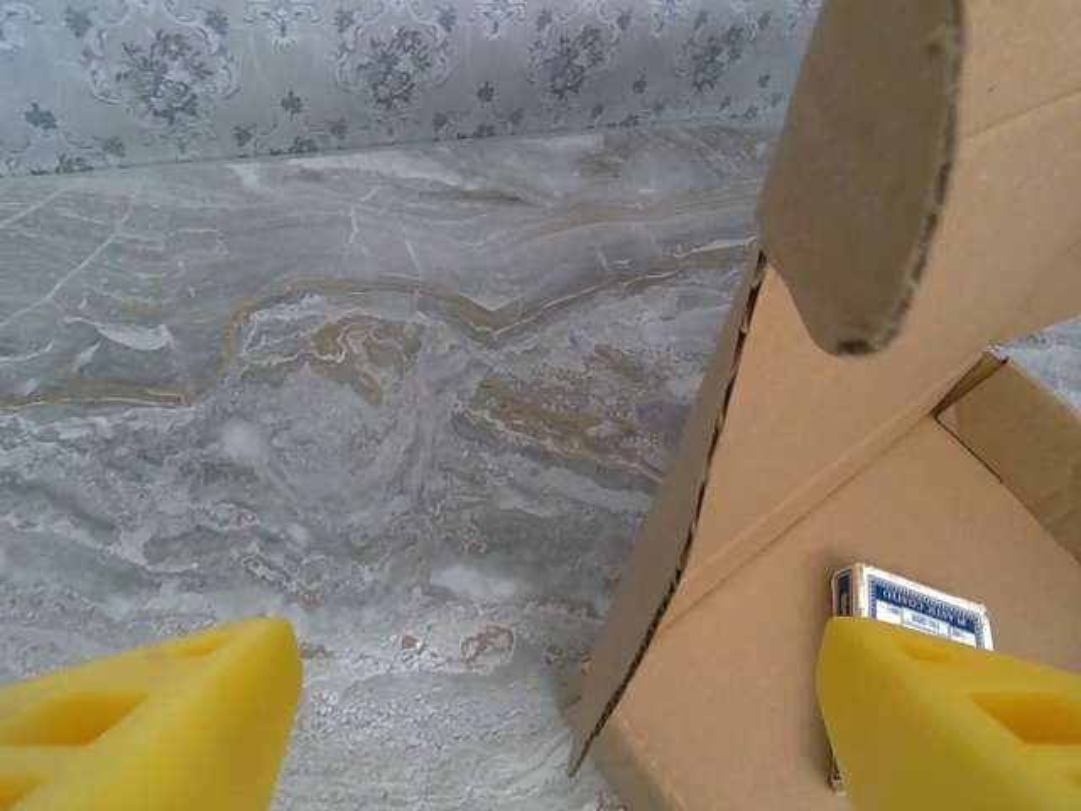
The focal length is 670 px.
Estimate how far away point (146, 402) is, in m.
0.270
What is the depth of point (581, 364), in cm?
33.6
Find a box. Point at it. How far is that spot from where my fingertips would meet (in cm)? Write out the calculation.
Where the fingertips would meet: pixel (558, 656), depth ≈ 9.3 cm
Box: pixel (869, 592), depth ≈ 28.1 cm
Forward = object depth - fingertip depth = 28.1 - 9.3 = 18.8 cm
Right of the fingertips ≈ 13.5 cm
Down from the fingertips ≈ 4.4 cm
Distance = √(forward² + right² + down²) = √(18.8² + 13.5² + 4.4²) = 23.6 cm
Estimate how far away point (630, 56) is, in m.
0.431
